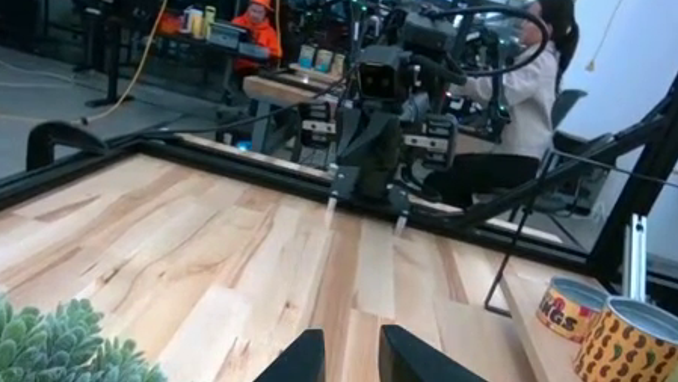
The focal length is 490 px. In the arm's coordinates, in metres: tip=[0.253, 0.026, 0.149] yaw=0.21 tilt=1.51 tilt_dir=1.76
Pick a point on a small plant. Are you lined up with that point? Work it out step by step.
Small plant: at (0, 376)
Where the gripper would land if it went straight down: below the picture
Gap right in the picture ≈ -0.085 m
Gap up in the picture ≈ 0.014 m
Picture right, in the arm's axes = (cos(yaw), sin(yaw)) = (cos(0.21), sin(0.21)) = (0.978, 0.208)
Picture up, in the arm's axes = (-sin(yaw), cos(yaw)) = (-0.208, 0.978)
Move = gap right × picture right + gap up × picture up = -0.085 × (0.978, 0.208) + 0.014 × (-0.208, 0.978) = (-0.086, -0.004) m
Goal = tip + move = (0.253, 0.026) + (-0.086, -0.004) = (0.167, 0.022) m
Distance to move = √((-0.086)² + (-0.004)²) = 0.086 m
Lined up (within 0.02 m)? 0.086 ≥ 0.02, so no
